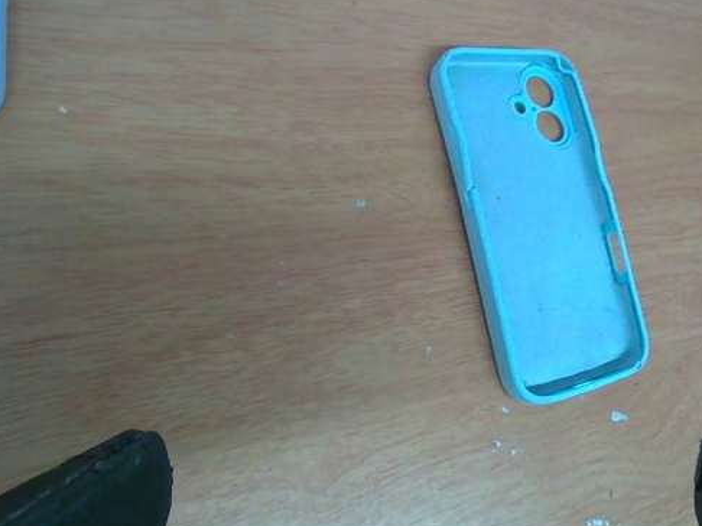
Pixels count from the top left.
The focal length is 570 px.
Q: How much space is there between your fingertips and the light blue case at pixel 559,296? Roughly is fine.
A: 161 mm
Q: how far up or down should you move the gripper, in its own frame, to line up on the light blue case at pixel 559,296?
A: down by 48 mm
